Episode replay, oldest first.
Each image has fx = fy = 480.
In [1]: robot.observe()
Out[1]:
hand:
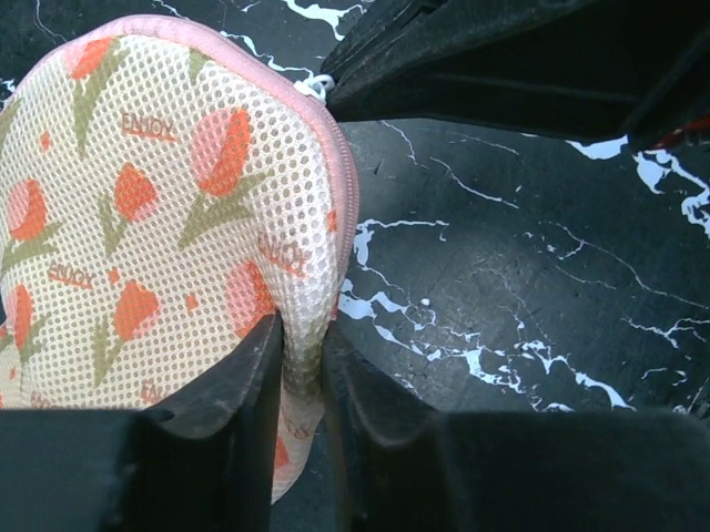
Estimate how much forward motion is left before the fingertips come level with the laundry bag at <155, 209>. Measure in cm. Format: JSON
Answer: {"result_cm": 3.6}
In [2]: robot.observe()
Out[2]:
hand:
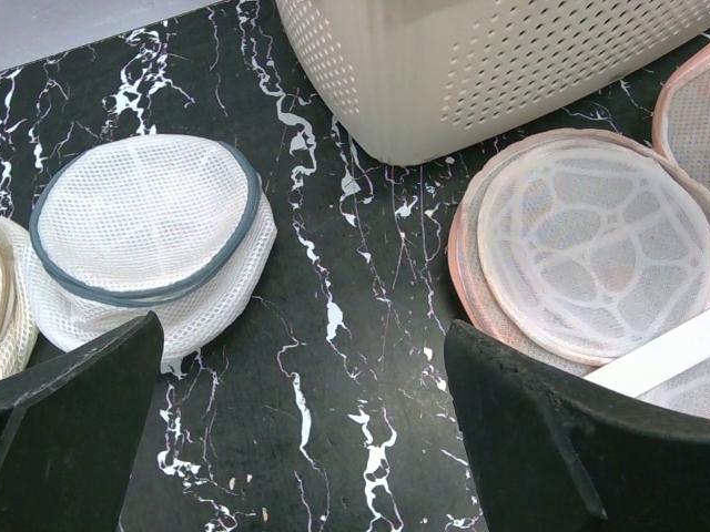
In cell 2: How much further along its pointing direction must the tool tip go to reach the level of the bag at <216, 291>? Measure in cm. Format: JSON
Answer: {"result_cm": 11.5}
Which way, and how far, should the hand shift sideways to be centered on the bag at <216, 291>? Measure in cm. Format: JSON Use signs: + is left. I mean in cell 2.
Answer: {"left_cm": 5.9}
